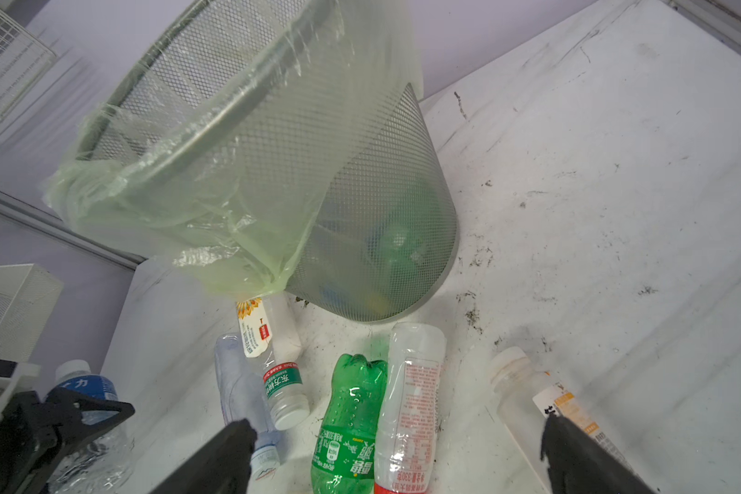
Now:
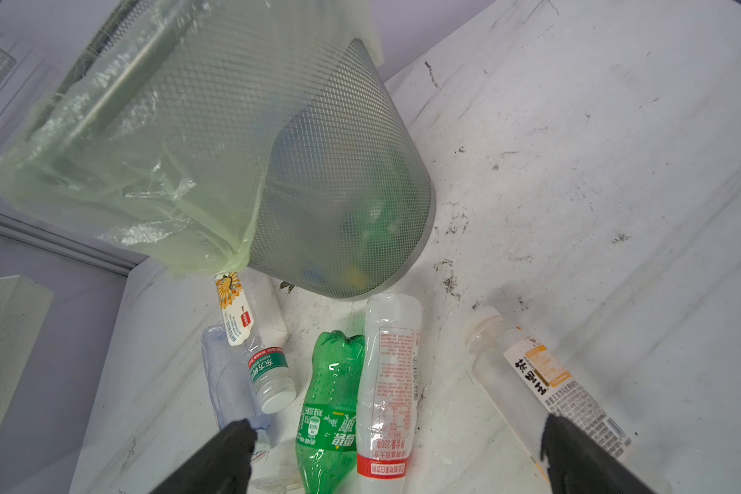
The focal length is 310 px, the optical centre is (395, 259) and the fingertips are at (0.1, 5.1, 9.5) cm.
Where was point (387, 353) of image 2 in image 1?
[412, 384]
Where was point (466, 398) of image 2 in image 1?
[485, 435]
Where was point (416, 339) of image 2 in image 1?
[439, 371]
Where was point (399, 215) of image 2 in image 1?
[424, 244]
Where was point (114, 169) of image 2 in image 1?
[187, 206]
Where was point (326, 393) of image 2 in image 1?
[346, 418]
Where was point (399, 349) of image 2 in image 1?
[423, 381]
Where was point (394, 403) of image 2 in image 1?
[416, 435]
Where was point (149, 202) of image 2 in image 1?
[208, 232]
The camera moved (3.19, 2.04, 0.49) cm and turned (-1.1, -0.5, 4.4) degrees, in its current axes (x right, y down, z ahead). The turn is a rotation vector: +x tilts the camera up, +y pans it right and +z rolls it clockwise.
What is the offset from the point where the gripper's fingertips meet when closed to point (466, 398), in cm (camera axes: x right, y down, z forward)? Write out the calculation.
Same point in image 1: (485, 435)
Lens distortion: small
Corrected for the turn = (485, 435) rotated by (1.1, 0.5, -4.4) degrees = (500, 420)
Parallax in x = 500 - 466 = 34 px
Pixels from centre = 500 - 395 = 105 px
Depth = (focal length × move right - pixels from centre × move ahead) / parallax = (310 × 3.19 - 105 × 0.49) / 34 = (988.9 - 51.45) / 34 = 937.45 / 34 = 27.6 cm
Right of the camera ≈ 6.3 cm
Down from the camera ≈ 11.5 cm
Offset = (right, down, depth) - fingertips = (6.3, 11.5, 27.6) - (0.1, 5.1, 9.5) = (6.2, 6.4, 18.1) cm
Would closing now pinch that exact spot? no
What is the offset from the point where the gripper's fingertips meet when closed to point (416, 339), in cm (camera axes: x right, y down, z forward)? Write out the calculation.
Same point in image 1: (439, 371)
Lens distortion: small
Corrected for the turn = (439, 371) rotated by (1.1, 0.5, -4.4) degrees = (450, 361)
Parallax in x = 450 - 416 = 34 px
Pixels from centre = 450 - 395 = 55 px
Depth = (focal length × move right - pixels from centre × move ahead) / parallax = (310 × 3.19 - 55 × 0.49) / 34 = (988.9 - 26.95) / 34 = 961.95 / 34 = 28.3 cm
Right of the camera ≈ 1.9 cm
Down from the camera ≈ 6.8 cm
Offset = (right, down, depth) - fingertips = (1.9, 6.8, 28.3) - (0.1, 5.1, 9.5) = (1.8, 1.7, 18.8) cm
Would closing now pinch that exact spot? no
